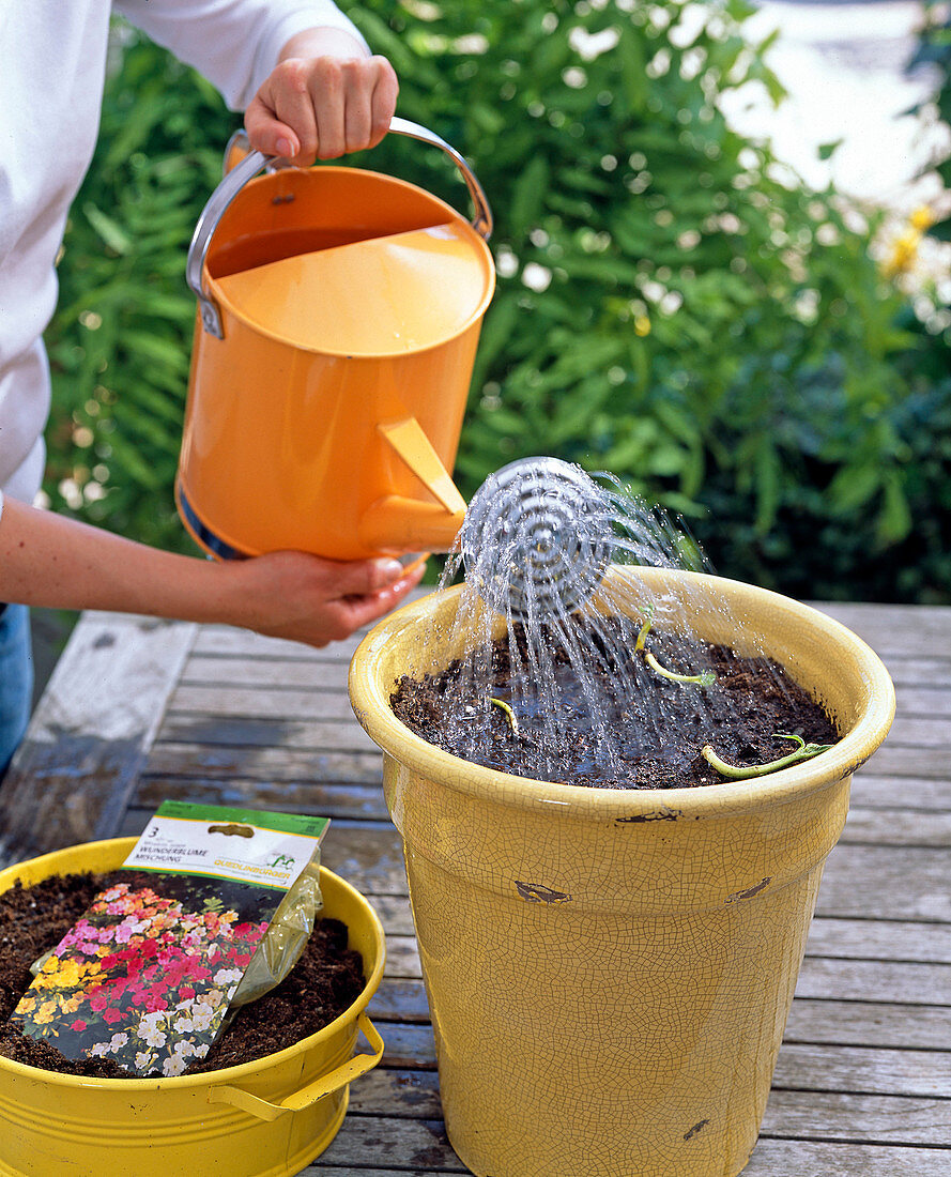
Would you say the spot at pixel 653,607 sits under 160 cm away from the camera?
yep
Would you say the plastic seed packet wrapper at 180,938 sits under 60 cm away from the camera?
nope
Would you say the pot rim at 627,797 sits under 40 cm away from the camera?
nope
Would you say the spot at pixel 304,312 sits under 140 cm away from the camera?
yep
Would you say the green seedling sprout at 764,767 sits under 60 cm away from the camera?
nope
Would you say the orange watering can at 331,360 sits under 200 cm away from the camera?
yep
